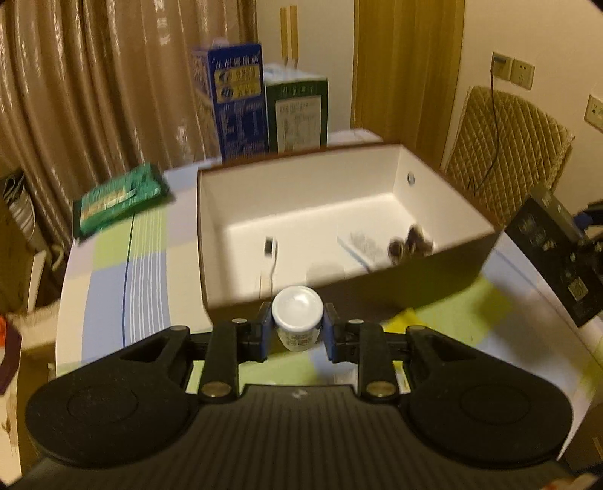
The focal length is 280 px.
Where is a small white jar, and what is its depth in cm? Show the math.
Location: (297, 316)
Edge pixels: (275, 325), (323, 311)
Apparent size = √((323 - 275)² + (325 - 311)²) = 50 px
Actual size ≈ 2.2 cm
Depth = focal length × actual size / apparent size = 280 × 2.2 / 50 = 12.3 cm
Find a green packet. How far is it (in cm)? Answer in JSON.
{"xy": [117, 196], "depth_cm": 46.4}
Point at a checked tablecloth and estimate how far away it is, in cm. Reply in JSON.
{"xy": [113, 286], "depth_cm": 36.6}
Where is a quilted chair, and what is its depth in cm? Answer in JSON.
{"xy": [505, 150], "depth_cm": 71.0}
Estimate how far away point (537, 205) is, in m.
0.164
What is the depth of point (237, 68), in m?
0.386
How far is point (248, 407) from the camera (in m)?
0.055
